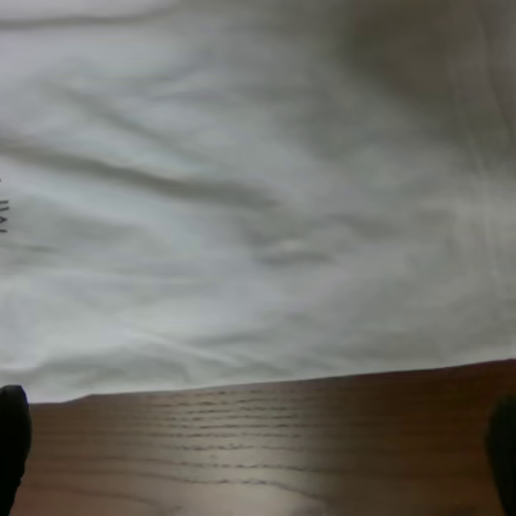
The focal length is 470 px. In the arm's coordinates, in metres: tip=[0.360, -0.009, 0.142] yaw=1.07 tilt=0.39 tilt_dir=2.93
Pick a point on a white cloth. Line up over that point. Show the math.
White cloth: pixel (267, 162)
Going straight down, the gripper lands at: (293, 305)
Error right in the picture ≈ -0.014 m
Error up in the picture ≈ 0.074 m
Picture right, in the arm's axes = (cos(yaw), sin(yaw)) = (cos(1.07), sin(1.07)) = (0.480, 0.877)
Picture up, in the arm's axes = (-sin(yaw), cos(yaw)) = (-0.877, 0.480)
Move = error right × picture right + error up × picture up = -0.014 × (0.480, 0.877) + 0.074 × (-0.877, 0.480) = (-0.072, 0.023) m
Target = tip + move = (0.360, -0.009) + (-0.072, 0.023) = (0.288, 0.014) m
Length of the move = √((-0.072)² + 0.023²) = 0.076 m
Lined up already (within 0.02 m)? 0.076 ≥ 0.02, so no
